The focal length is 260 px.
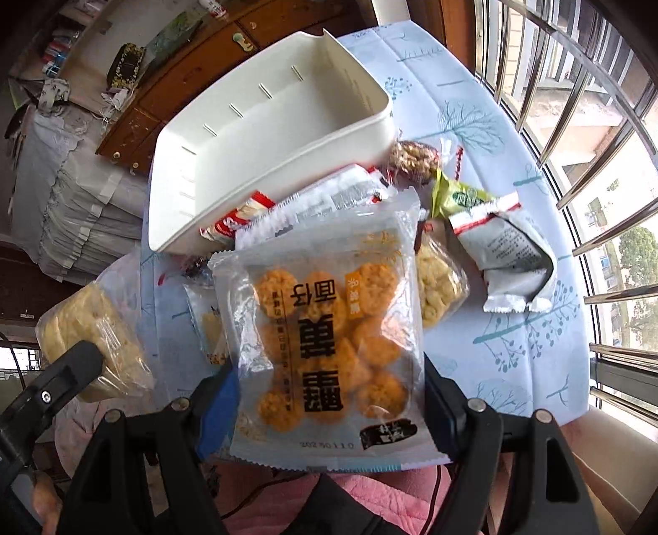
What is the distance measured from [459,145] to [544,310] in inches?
7.46

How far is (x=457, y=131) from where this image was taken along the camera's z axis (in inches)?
9.20

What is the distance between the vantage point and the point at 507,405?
17.3cm

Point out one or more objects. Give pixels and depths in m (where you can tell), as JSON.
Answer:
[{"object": "green pack", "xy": [457, 197], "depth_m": 0.207}, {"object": "table", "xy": [473, 159], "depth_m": 0.224}, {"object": "puffed-corn bag", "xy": [436, 285], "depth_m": 0.189}, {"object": "silver pouch", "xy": [511, 255]}]

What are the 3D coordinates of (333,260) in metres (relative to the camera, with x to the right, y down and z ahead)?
(0.002, -0.003, 0.101)

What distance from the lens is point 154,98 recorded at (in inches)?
24.62

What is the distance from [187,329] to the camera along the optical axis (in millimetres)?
323

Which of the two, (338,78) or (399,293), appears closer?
(399,293)

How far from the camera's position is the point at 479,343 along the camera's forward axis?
197 mm

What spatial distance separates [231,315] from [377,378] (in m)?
0.07

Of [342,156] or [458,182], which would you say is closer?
[458,182]

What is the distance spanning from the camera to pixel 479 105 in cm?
22.7

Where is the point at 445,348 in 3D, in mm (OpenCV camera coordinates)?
(106, 72, 207)

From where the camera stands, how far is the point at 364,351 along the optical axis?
90mm

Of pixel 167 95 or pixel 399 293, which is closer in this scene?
pixel 399 293

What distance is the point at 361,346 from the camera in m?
0.09

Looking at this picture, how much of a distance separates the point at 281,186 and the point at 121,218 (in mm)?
1361

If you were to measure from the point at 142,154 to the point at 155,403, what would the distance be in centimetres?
106.1
